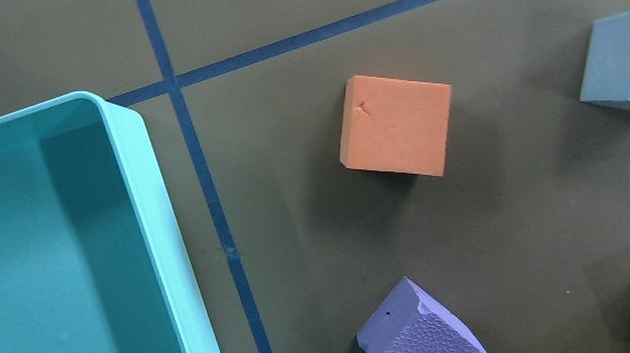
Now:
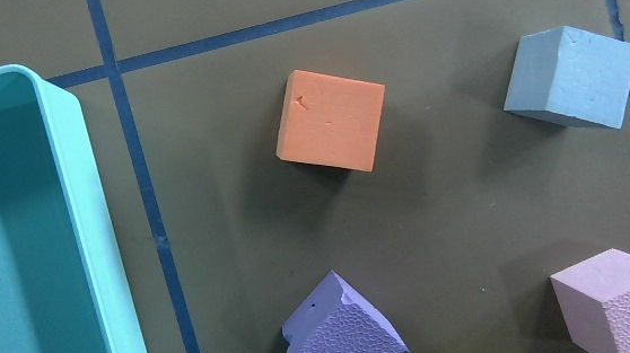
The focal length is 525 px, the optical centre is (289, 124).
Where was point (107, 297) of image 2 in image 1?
[182, 313]
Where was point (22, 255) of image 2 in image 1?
[98, 271]
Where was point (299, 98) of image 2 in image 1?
[361, 104]
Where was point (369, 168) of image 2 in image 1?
[440, 173]
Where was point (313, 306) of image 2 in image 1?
[388, 314]
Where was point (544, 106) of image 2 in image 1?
[627, 96]
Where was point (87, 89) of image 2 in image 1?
[149, 106]
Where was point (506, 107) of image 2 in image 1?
[583, 98]
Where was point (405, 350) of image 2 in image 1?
out of view
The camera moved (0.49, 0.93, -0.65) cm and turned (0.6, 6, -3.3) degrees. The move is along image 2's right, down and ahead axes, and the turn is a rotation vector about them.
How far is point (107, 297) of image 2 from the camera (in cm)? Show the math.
Same point in image 1: (182, 313)
Lens distortion: small
Without the rotation = (182, 313) rotated by (-0.6, -6, 3.3) degrees = (111, 316)
Shift in y = 316 - 297 = 19 px
Pixels from centre = 316 - 124 = 192 px
Depth = (focal length * move down - pixels from centre * move ahead) / shift = (525 * 0.93 - 192 * (-0.65)) / 19 = (488.25 - (-124.8)) / 19 = 613.05 / 19 = 32.3 cm
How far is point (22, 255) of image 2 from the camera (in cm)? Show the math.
Same point in image 1: (98, 271)
Lens distortion: small
Without the rotation = (98, 271) rotated by (-0.6, -6, 3.3) degrees = (23, 270)
Shift in y = 270 - 255 = 15 px
Pixels from centre = 270 - 124 = 146 px
Depth = (focal length * move down - pixels from centre * move ahead) / shift = (525 * 0.93 - 146 * (-0.65)) / 15 = (488.25 - (-94.9)) / 15 = 583.15 / 15 = 38.9 cm
